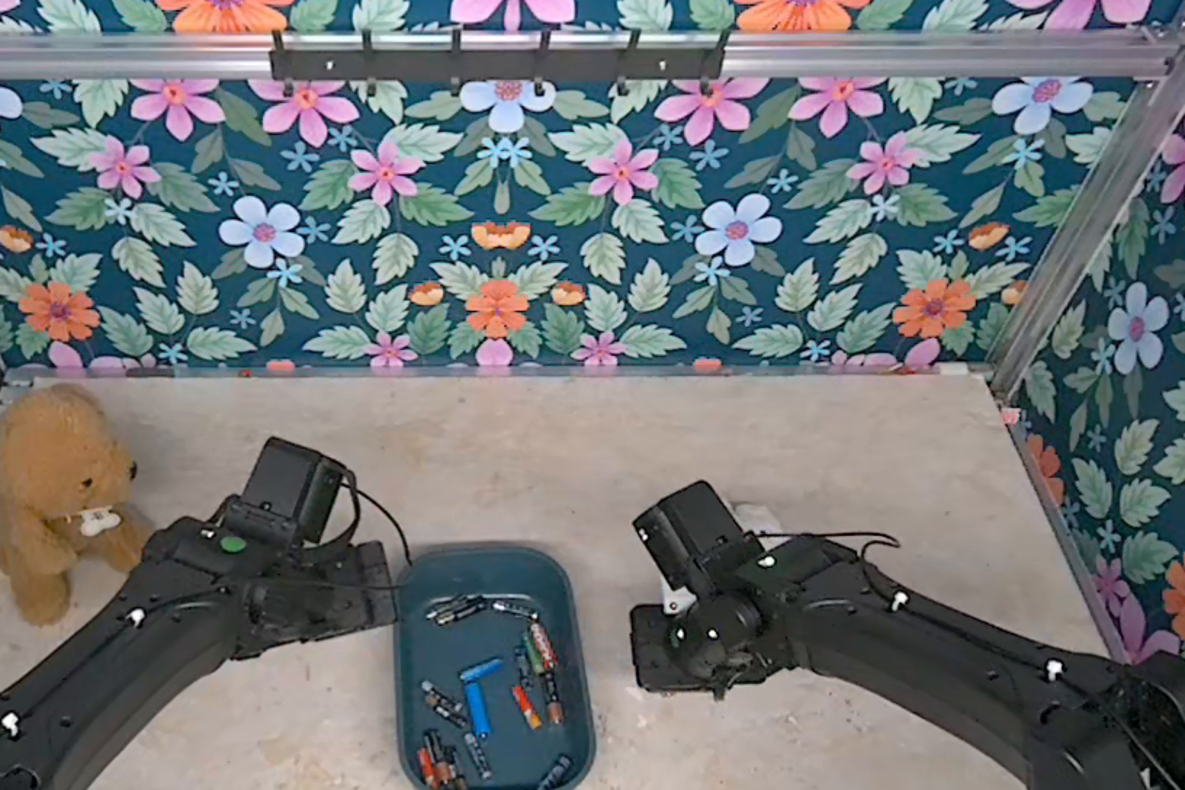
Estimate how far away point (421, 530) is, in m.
1.103
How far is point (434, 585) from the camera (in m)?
1.050
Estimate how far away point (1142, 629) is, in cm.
104.0
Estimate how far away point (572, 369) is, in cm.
126.0
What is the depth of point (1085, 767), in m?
0.466
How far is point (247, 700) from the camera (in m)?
0.972
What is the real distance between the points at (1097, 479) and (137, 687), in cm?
98.8
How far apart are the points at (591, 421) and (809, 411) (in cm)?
24.9
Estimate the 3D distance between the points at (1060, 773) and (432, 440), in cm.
76.8
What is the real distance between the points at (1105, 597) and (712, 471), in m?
0.415
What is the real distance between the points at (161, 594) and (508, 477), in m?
0.603
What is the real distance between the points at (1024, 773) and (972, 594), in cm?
58.5
